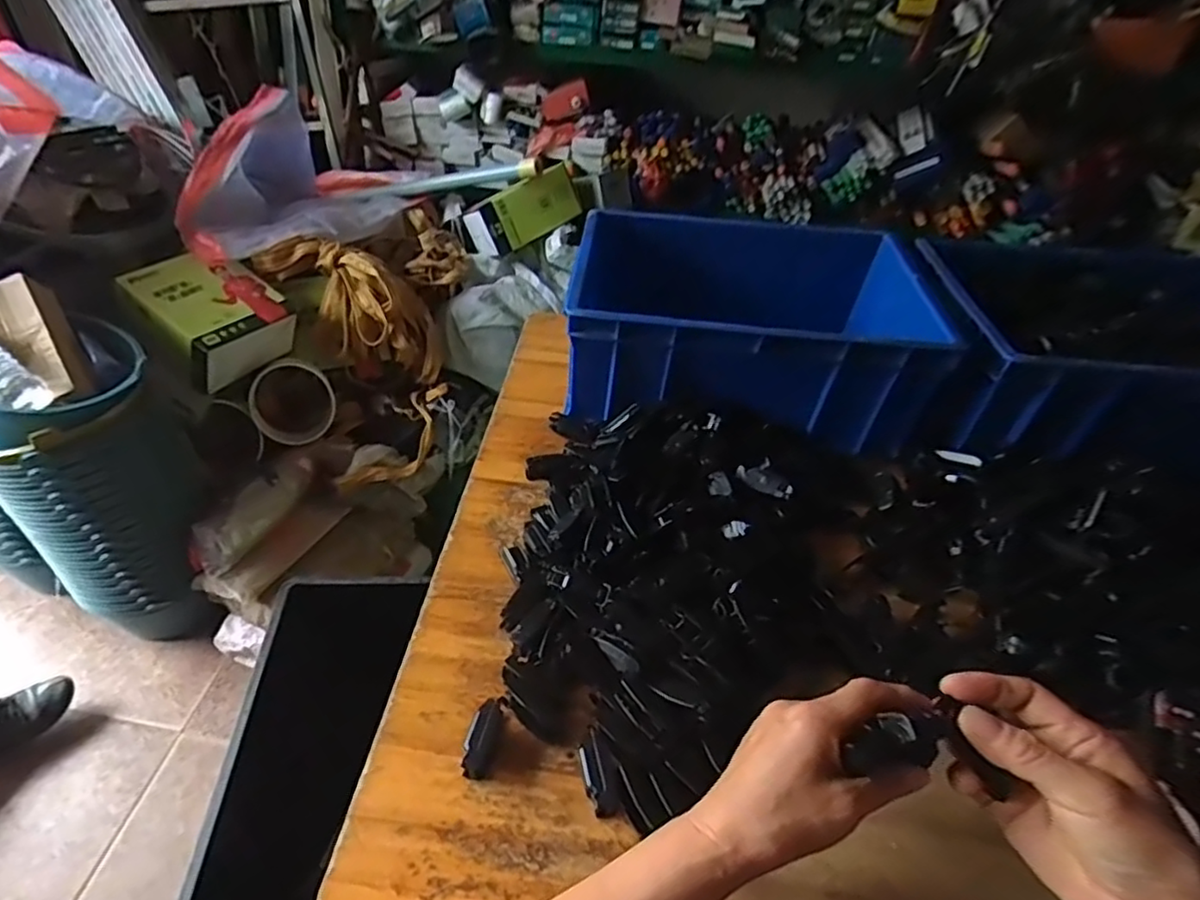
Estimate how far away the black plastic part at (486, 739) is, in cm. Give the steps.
Edges: (498, 699), (471, 780)
True span ≈ 5.4 cm
Span in pixels = √((498 − 471)² + (780 − 699)²) = 85 px
Focal length ≈ 650 px
Depth = focal length × true span ÷ span in pixels = 650 × 5.4 ÷ 85 = 41.3 cm
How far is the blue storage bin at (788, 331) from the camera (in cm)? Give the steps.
Edges: (564, 311), (967, 344)
True span ≈ 41.9 cm
Span in pixels = √((967 − 564)² + (344 − 311)²) = 404 px
Depth = focal length × true span ÷ span in pixels = 650 × 41.9 ÷ 404 = 67.4 cm
